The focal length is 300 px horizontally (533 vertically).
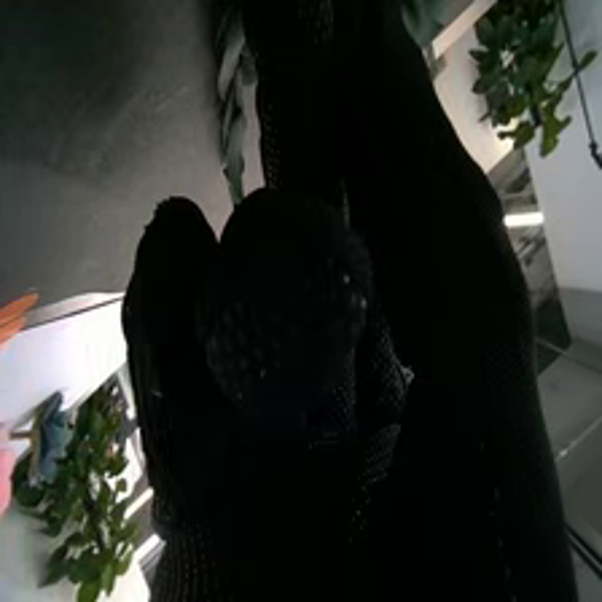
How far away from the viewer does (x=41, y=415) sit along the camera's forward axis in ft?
0.86

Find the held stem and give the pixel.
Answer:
[232,111]
